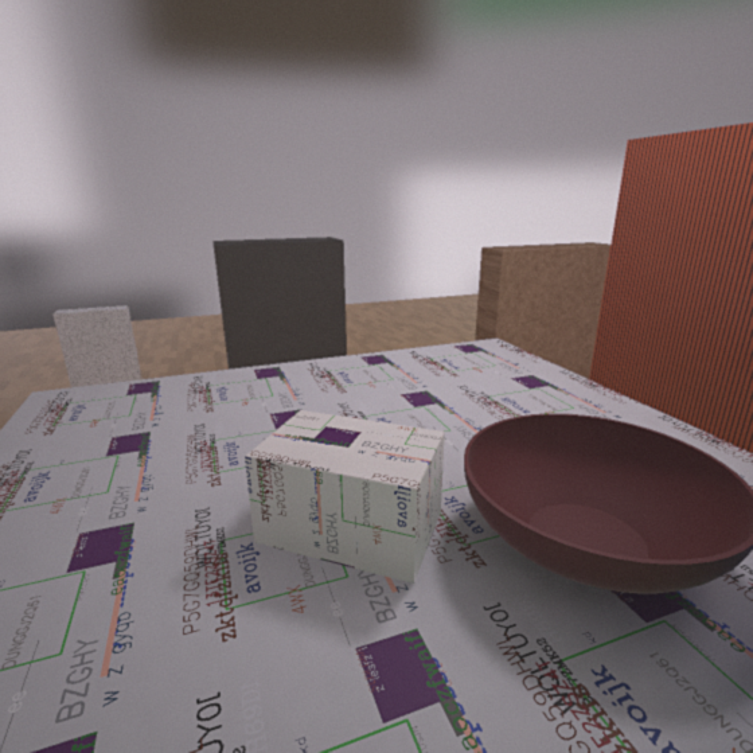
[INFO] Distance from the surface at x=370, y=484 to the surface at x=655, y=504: 241 mm
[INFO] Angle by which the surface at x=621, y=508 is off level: 30°
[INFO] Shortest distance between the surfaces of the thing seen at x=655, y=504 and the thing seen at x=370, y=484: 17 mm
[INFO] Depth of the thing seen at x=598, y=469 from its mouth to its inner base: 61 mm
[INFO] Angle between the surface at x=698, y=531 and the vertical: 48°
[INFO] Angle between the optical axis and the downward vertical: 70°
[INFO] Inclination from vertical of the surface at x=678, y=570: 4°
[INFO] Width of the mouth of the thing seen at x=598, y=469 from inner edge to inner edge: 187 mm
